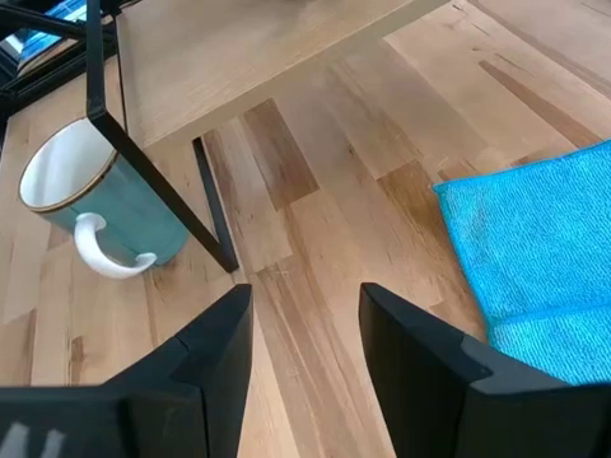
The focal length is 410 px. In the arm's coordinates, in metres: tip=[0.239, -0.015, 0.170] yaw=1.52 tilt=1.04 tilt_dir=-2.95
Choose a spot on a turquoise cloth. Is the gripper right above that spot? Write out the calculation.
Turquoise cloth: pixel (560, 222)
Spot straight below the gripper: (404, 429)
Offset right in the picture ≈ 0.122 m
Offset up in the picture ≈ 0.114 m
Picture right, in the arm's axes = (cos(yaw), sin(yaw)) = (cos(1.52), sin(1.52)) = (0.051, 0.999)
Picture up, in the arm's axes = (-sin(yaw), cos(yaw)) = (-0.999, 0.051)
Move = offset right × picture right + offset up × picture up = 0.122 × (0.051, 0.999) + 0.114 × (-0.999, 0.051) = (-0.108, 0.128) m
New position = tip + move = (0.239, -0.015) + (-0.108, 0.128) = (0.131, 0.113) m
Length of the move = √((-0.108)² + 0.128²) = 0.167 m
Lined up (within 0.02 m)? 0.167 ≥ 0.02, so no
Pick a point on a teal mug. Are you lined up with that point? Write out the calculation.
Teal mug: pixel (68, 166)
Spot straight below the gripper: (404, 429)
Offset right in the picture ≈ -0.224 m
Offset up in the picture ≈ 0.197 m
Picture right, in the arm's axes = (cos(yaw), sin(yaw)) = (cos(1.52), sin(1.52)) = (0.051, 0.999)
Picture up, in the arm's axes = (-sin(yaw), cos(yaw)) = (-0.999, 0.051)
Move = offset right × picture right + offset up × picture up = -0.224 × (0.051, 0.999) + 0.197 × (-0.999, 0.051) = (-0.208, -0.214) m
New position = tip + move = (0.239, -0.015) + (-0.208, -0.214) = (0.031, -0.229) m
Length of the move = √((-0.208)² + (-0.214)²) = 0.298 m
Lined up (within 0.02 m)? 0.298 ≥ 0.02, so no
